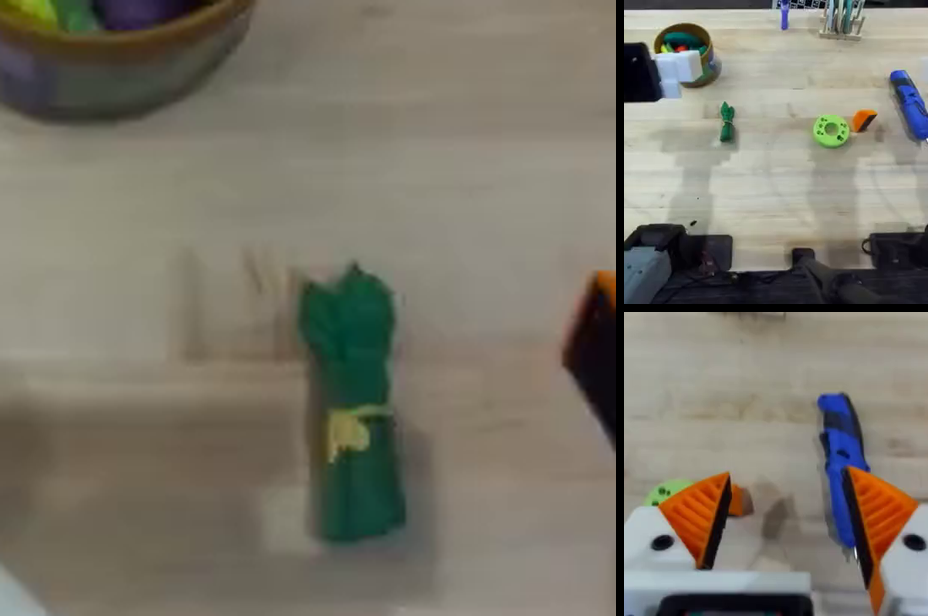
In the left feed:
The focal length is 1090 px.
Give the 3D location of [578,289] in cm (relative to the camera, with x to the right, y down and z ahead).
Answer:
(10.5, -0.7, 47.5)

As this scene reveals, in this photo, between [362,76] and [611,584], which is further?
[362,76]

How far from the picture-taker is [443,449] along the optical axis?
0.442m

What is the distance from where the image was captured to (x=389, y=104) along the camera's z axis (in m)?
0.480

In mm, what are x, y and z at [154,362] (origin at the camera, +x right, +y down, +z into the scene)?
(-59, 21, 424)

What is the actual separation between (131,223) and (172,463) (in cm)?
9.8

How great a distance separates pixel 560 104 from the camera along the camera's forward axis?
498 millimetres

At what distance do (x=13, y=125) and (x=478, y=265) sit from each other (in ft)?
0.647

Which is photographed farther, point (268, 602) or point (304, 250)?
point (304, 250)

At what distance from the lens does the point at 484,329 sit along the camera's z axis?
46.0 centimetres

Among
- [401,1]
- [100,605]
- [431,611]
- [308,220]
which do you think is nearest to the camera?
[100,605]

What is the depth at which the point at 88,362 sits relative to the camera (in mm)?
417

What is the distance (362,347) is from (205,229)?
0.079 m

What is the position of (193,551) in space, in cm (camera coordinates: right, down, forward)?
(-4.2, 9.1, 40.8)

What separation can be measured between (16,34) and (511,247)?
8.76 inches

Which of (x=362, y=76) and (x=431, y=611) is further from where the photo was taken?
(x=362, y=76)

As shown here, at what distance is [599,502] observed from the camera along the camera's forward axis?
1.482ft

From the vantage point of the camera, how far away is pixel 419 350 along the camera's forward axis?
451mm

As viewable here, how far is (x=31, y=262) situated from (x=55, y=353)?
0.125ft

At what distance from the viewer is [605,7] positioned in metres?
0.518

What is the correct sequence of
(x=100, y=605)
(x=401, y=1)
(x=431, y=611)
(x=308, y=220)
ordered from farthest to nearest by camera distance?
(x=401, y=1) > (x=308, y=220) > (x=431, y=611) > (x=100, y=605)

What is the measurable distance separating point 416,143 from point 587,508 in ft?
0.524

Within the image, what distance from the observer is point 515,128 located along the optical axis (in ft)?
1.607
